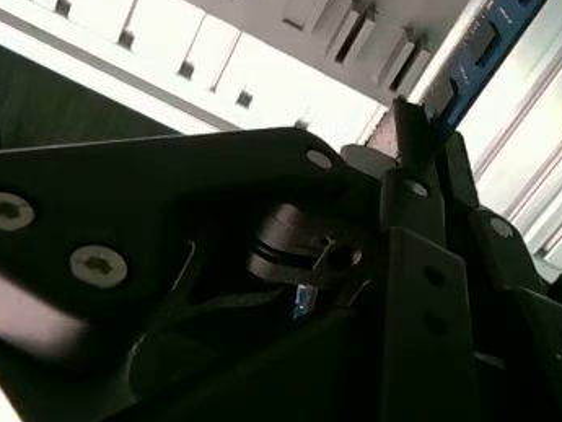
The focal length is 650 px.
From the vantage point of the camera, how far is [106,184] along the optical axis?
0.09 m

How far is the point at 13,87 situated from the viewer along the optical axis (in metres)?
1.34

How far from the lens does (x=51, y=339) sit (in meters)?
0.07

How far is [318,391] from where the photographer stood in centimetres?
7.7

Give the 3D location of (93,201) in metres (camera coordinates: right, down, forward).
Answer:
(-0.024, -0.001, 0.087)

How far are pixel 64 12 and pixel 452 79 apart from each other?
0.31 meters

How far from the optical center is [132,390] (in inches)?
3.11

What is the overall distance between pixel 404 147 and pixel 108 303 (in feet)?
0.29

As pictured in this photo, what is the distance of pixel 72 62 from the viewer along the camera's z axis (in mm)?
419

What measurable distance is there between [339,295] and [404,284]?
22mm

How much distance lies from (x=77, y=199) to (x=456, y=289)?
0.179ft

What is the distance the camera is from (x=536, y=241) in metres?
0.45

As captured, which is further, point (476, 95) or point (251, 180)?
point (476, 95)

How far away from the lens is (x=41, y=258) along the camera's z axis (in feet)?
0.25

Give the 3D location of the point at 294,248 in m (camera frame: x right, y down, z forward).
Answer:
(0.003, 0.007, 0.115)

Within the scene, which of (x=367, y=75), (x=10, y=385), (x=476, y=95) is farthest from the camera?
(x=367, y=75)

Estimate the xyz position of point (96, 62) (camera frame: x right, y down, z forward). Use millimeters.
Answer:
(-113, -93, 421)

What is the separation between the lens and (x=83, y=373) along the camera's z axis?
0.253 feet

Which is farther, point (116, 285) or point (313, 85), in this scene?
point (313, 85)

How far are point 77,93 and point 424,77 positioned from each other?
1063 mm

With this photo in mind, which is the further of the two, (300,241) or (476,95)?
(476,95)

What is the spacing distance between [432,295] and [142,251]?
1.59 inches

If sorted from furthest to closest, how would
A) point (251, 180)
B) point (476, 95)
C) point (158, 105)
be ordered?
point (158, 105), point (476, 95), point (251, 180)
